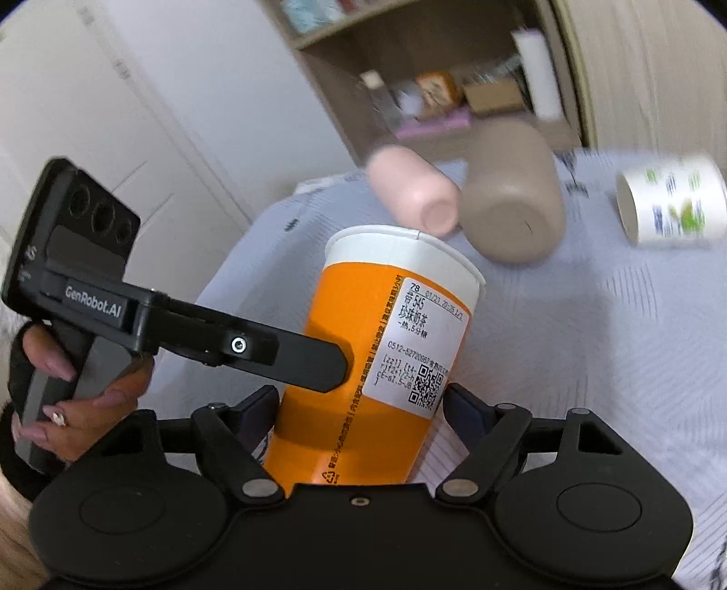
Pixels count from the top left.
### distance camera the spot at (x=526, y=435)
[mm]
83 millimeters

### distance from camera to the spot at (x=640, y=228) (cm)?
15.7 centimeters

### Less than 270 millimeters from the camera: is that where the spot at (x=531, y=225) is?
yes

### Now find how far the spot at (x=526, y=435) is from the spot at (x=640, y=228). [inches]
7.0 inches

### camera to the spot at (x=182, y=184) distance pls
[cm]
115.8 centimeters

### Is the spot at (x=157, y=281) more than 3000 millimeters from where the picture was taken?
no

